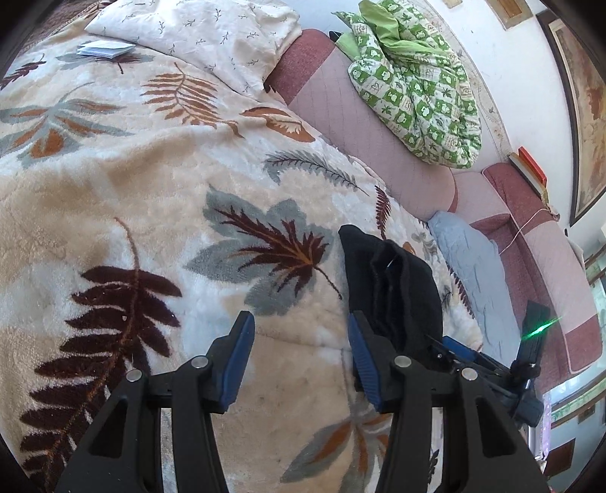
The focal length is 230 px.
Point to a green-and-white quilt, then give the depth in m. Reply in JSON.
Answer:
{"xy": [416, 83], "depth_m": 0.388}

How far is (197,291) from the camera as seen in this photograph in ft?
0.438

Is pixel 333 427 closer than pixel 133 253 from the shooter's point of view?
No

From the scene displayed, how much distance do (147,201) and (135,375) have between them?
118 mm

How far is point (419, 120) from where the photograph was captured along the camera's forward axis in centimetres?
43.6

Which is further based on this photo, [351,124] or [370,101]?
[351,124]

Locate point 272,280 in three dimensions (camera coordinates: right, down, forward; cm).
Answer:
(-2.3, 1.9, 18.2)

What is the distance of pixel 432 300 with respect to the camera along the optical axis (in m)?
0.223

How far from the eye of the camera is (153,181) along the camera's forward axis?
142 millimetres

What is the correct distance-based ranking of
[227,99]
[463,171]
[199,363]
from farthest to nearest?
[463,171]
[227,99]
[199,363]

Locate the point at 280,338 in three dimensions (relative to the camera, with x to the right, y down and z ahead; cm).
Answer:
(-1.6, 5.8, 15.7)

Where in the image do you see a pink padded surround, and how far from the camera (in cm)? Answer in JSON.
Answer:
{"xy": [371, 128], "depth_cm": 49.4}

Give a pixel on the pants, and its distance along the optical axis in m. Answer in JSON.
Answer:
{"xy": [390, 280], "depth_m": 0.218}

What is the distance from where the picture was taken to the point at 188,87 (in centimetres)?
22.9

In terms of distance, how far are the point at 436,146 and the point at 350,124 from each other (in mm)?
214

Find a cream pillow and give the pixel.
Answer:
[197, 34]

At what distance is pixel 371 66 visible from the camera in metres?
0.359

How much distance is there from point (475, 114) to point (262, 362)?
664 mm

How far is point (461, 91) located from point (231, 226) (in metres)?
0.609

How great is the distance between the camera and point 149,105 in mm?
168

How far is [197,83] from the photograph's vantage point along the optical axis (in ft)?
0.792
